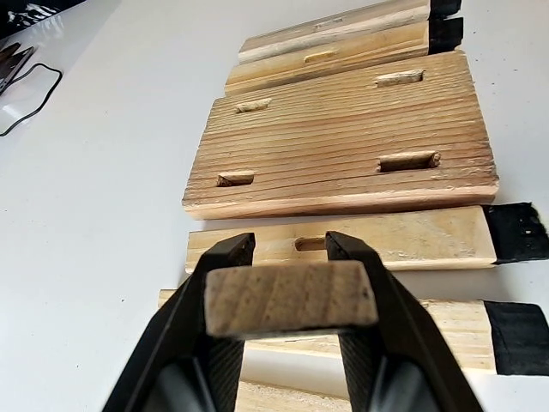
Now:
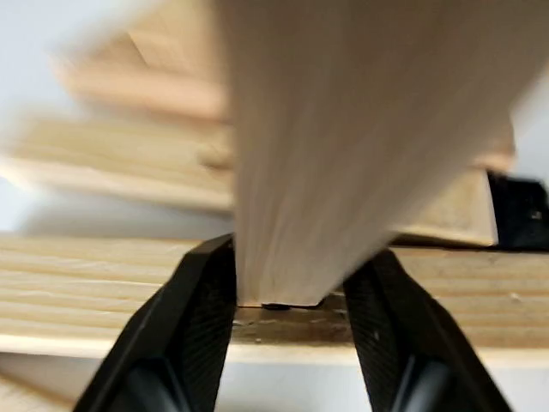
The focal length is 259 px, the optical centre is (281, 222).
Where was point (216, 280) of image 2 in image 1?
on the gripper
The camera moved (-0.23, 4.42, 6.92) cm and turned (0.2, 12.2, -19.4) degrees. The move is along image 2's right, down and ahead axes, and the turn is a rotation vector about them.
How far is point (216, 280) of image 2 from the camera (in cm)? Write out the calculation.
In image 1: it moves with the camera, so can't triangulate
Estimated depth ≈ 6.8 cm
